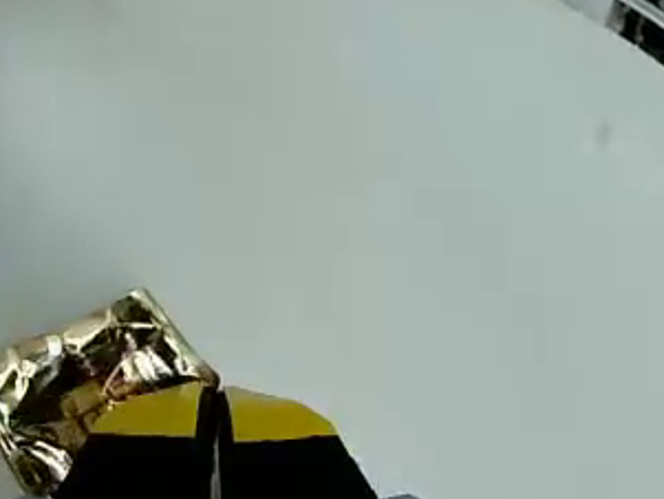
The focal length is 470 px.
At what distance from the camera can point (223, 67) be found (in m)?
0.253

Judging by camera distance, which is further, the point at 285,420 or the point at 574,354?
the point at 574,354

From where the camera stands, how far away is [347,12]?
1.196 feet

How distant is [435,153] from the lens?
0.794ft

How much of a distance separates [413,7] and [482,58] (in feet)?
0.348

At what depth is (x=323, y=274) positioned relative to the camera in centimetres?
16.9

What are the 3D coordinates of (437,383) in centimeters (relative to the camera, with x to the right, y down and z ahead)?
(3.7, 4.5, 15.0)

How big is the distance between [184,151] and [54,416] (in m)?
0.128

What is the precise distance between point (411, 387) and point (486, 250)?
8.0 cm

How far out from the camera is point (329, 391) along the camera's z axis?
13.9 centimetres

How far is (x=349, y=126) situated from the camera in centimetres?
23.9

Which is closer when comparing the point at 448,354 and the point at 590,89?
the point at 448,354

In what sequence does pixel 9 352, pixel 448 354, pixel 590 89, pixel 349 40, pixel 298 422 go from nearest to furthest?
pixel 298 422, pixel 9 352, pixel 448 354, pixel 349 40, pixel 590 89

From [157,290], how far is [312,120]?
0.423 ft

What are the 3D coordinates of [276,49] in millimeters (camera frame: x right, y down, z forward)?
(-32, -129, 284)

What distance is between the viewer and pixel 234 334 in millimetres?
143

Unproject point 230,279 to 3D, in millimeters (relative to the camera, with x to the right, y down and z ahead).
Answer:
(-34, 10, 157)

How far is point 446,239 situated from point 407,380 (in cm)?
7.2

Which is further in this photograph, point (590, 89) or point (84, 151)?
point (590, 89)

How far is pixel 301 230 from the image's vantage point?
180mm

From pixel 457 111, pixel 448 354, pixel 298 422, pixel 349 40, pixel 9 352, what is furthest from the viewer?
pixel 349 40

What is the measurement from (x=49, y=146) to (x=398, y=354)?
0.549 ft

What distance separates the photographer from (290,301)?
15.7 centimetres
